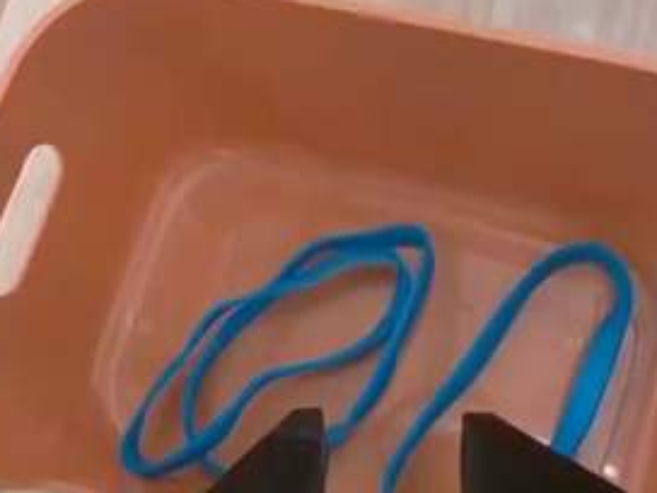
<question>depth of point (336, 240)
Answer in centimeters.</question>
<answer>19.1 centimeters</answer>
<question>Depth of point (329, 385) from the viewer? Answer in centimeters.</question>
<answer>18.3 centimeters</answer>
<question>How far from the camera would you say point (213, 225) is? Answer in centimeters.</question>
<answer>20.0 centimeters</answer>
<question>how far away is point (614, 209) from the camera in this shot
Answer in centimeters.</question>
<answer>17.3 centimeters</answer>
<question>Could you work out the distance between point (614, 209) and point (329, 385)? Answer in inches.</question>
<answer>3.0 inches</answer>
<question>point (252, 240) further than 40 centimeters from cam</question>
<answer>no</answer>
